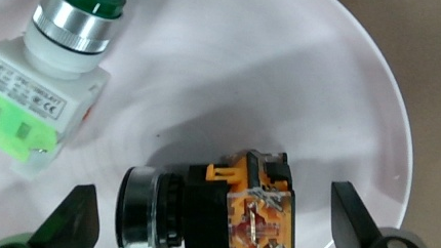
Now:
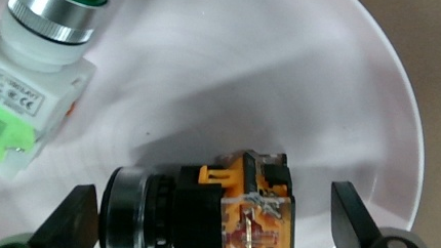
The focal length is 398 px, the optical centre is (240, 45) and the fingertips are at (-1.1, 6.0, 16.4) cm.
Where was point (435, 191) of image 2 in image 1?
[424, 185]
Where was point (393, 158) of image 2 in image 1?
[384, 153]
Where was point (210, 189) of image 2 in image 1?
[216, 185]
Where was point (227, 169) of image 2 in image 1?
[232, 167]
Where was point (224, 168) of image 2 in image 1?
[229, 166]
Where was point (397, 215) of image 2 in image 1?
[389, 207]
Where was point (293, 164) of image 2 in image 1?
[293, 161]
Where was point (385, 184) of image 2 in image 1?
[377, 178]
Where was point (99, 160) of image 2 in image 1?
[113, 160]
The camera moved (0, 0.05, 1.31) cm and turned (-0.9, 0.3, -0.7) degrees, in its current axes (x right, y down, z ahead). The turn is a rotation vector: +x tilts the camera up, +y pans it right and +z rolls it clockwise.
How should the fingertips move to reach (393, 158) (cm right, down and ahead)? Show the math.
Match in image 1: (384, 153)
Lens distortion: small
Without the rotation = (384, 153) rotated by (0.9, -0.3, 0.7) degrees = (380, 148)
Parallax in x = 380 - 393 = -13 px
Pixels from centre = 380 - 240 = 140 px
Depth = (focal length × move right - pixels from centre × move ahead) / parallax = (398 × 0 - 140 × 1.31) / (-13) = (0 - 183.4) / (-13) = -183.4 / (-13) = 14.1 cm
Right of the camera = (x - centre x) × depth / focal length = (393 - 240) × 14.1 / 398 = 5.4 cm
Down from the camera = (y - centre y) × depth / focal length = (158 - 45) × 14.1 / 398 = 4.0 cm
From the fingertips = (right, down, depth) - fingertips = (5.4, 4.0, 14.1) - (-1.1, 6.0, 16.4) = (6.5, -2.0, -2.3) cm
Is that point where the fingertips would close? no
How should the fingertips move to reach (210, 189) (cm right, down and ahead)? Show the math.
Match in image 1: (216, 185)
Lens distortion: small
Without the rotation = (216, 185) rotated by (0.9, -0.3, 0.7) degrees = (212, 178)
Parallax in y = 178 - 189 = -11 px
Pixels from centre = 178 - 45 = 133 px
Depth = (focal length × move down - pixels from centre × move ahead) / parallax = (398 × 0.05 - 133 × 1.31) / (-11) = (19.9 - 174.23) / (-11) = -154.33 / (-11) = 14.0 cm
Right of the camera = (x - centre x) × depth / focal length = (210 - 240) × 14.0 / 398 = -1.1 cm
Down from the camera = (y - centre y) × depth / focal length = (189 - 45) × 14.0 / 398 = 5.1 cm
From the fingertips = (right, down, depth) - fingertips = (-1.1, 5.1, 14.0) - (-1.1, 6.0, 16.4) = (0.0, -0.9, -2.4) cm
Is that point where the fingertips would close? maybe
